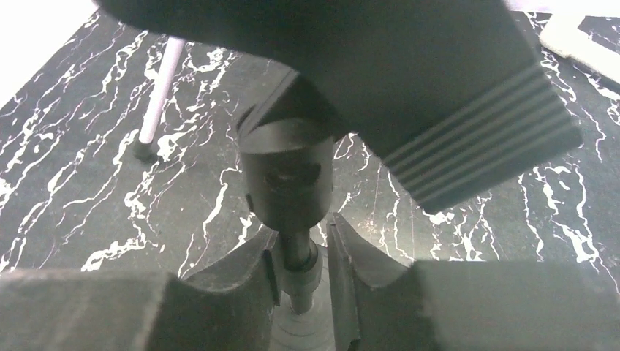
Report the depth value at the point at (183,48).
~48 centimeters
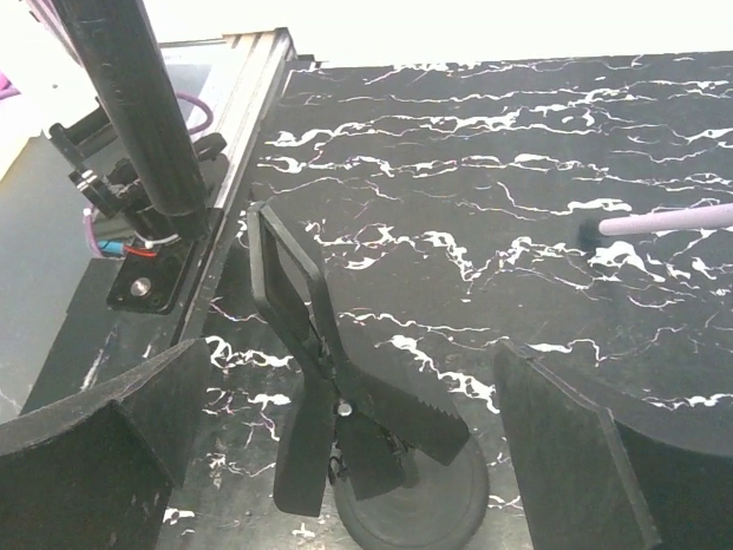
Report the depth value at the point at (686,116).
~50 centimeters
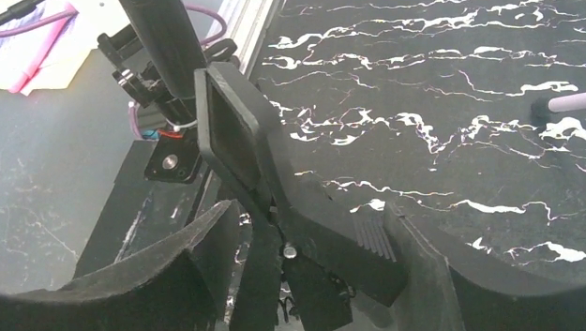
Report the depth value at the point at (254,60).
~57 centimeters
